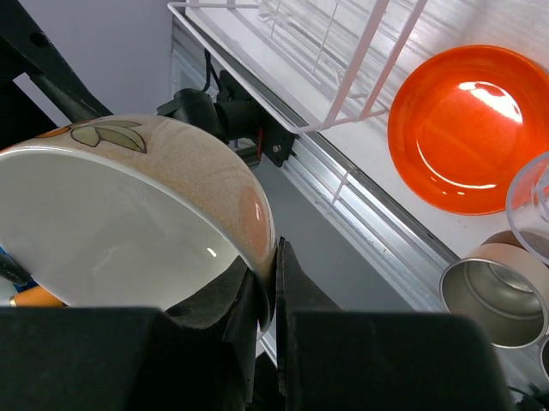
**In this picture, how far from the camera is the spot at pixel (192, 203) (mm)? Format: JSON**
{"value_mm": 93}

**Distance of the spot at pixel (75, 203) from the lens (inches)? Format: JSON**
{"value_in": 5.7}

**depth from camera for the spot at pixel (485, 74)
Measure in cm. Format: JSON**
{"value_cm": 27.8}

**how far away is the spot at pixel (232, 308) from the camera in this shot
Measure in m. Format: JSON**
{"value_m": 0.074}

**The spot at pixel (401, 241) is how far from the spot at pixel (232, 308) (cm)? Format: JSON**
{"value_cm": 37.4}

